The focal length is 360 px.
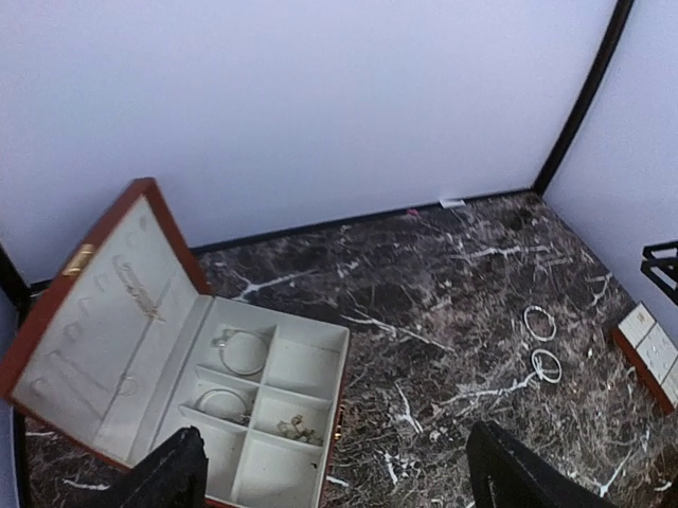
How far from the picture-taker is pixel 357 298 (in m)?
0.53

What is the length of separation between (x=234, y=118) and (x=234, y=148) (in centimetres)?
4.7

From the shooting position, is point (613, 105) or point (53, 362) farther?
point (613, 105)

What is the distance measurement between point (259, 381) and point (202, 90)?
0.36 metres

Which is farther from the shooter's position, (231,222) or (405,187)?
(405,187)

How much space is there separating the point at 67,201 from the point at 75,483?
14.16 inches

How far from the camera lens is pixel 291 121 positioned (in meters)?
0.48

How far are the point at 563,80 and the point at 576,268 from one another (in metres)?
0.42

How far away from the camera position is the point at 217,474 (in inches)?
12.87

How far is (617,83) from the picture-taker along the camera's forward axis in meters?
0.60

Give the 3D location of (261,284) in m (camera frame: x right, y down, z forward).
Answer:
(-0.100, 0.042, 0.519)

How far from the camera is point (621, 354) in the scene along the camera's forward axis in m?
0.51

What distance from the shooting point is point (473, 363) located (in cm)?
47.2

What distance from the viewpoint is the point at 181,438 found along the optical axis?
0.266ft

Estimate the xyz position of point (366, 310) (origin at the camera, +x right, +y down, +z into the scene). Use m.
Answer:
(0.051, 0.079, 0.515)

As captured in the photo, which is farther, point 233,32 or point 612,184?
point 612,184

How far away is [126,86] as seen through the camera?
1.138 ft
